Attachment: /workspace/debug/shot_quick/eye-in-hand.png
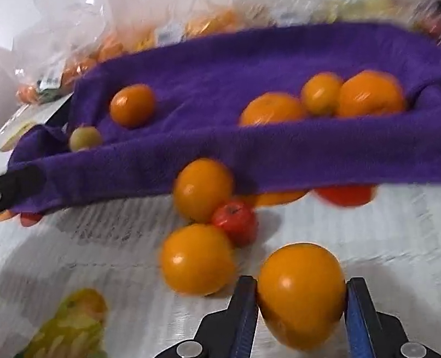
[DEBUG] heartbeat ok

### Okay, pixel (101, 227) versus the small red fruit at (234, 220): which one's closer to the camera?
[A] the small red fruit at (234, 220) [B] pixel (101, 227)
A

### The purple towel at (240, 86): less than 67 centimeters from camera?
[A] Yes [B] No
A

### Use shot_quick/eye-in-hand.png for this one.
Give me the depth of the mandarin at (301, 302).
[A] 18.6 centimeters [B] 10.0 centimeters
B

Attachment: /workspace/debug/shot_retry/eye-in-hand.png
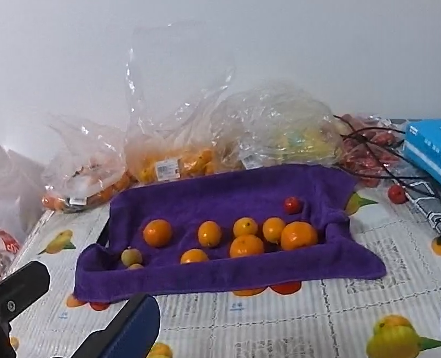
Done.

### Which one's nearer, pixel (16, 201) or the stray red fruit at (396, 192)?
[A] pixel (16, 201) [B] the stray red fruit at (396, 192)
B

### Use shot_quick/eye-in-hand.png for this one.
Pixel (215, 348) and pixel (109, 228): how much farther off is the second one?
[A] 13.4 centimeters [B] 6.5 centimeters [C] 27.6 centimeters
A

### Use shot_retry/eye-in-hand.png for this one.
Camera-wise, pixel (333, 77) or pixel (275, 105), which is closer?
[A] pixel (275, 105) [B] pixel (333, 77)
A

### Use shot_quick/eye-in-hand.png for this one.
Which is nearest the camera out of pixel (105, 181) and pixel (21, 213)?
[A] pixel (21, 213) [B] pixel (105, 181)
B

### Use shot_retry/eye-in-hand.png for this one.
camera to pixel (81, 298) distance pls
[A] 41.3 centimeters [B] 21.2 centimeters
A

